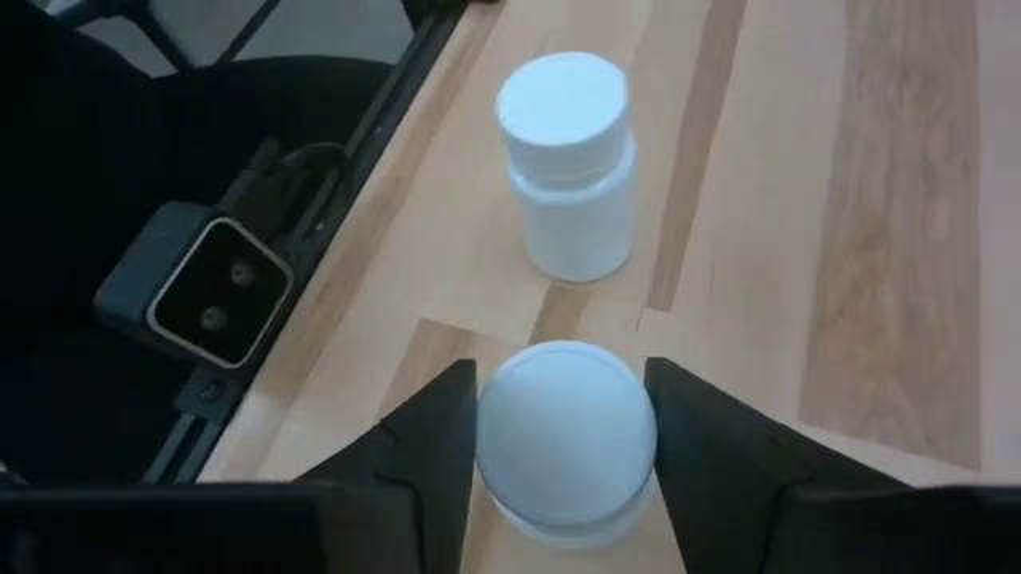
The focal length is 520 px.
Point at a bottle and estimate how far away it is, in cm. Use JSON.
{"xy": [562, 98], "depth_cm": 13.8}
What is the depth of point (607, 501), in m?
0.090
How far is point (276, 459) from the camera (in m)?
0.180
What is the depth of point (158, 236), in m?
0.165
